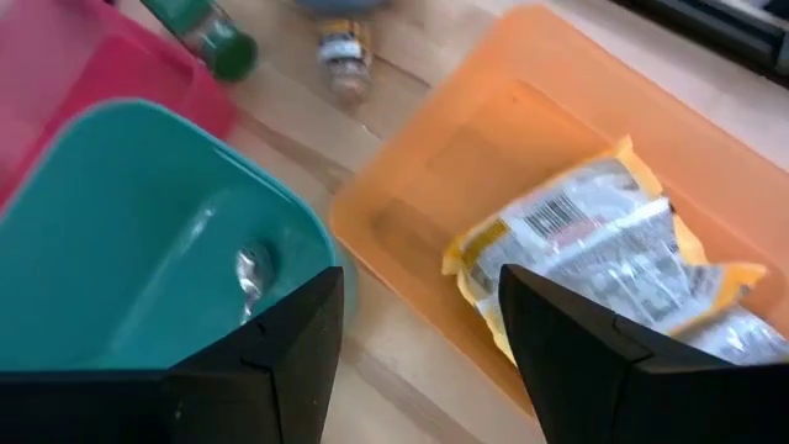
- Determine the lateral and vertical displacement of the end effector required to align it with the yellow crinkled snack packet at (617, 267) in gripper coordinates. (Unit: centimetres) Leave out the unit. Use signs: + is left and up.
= [-11.0, -4.4]
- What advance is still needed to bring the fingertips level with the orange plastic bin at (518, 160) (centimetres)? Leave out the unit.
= 19.5
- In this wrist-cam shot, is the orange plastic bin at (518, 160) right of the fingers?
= yes
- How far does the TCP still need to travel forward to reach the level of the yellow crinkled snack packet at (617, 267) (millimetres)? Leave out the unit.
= 98
